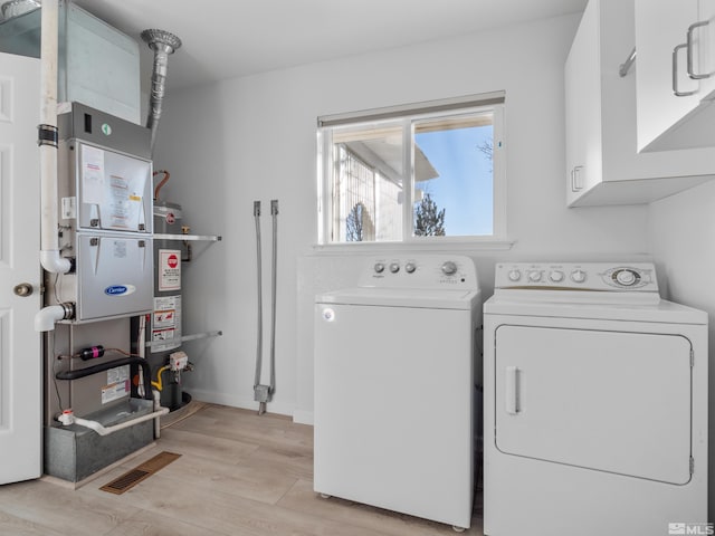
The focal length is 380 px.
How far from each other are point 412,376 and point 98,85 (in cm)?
215

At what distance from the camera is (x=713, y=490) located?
1.33 meters

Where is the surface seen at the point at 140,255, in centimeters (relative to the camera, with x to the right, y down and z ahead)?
(-115, -7, 200)

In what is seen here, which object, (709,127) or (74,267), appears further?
(74,267)

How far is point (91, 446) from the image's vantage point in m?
1.81

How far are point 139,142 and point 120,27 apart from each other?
76cm

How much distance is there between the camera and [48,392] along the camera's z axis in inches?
71.8

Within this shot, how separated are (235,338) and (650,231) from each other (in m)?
2.62

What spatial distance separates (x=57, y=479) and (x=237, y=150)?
7.16ft

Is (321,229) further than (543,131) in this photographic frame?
Yes

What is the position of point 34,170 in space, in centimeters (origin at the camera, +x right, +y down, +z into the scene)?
(-153, -46, 179)

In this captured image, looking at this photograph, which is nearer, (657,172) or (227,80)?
(657,172)

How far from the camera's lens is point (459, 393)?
146cm

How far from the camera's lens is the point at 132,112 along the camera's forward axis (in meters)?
2.16

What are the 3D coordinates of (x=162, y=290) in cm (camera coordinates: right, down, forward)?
(-127, 15, 248)

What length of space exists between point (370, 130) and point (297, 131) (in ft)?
1.65

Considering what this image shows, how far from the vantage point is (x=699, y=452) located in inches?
47.1

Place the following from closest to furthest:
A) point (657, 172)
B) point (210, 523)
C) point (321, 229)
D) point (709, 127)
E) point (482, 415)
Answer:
point (709, 127), point (657, 172), point (210, 523), point (482, 415), point (321, 229)

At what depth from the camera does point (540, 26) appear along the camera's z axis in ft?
6.82

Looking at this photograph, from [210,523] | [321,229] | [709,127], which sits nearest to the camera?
[709,127]

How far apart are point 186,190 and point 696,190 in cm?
303

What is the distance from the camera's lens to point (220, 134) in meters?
2.85

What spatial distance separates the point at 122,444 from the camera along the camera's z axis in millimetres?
1969
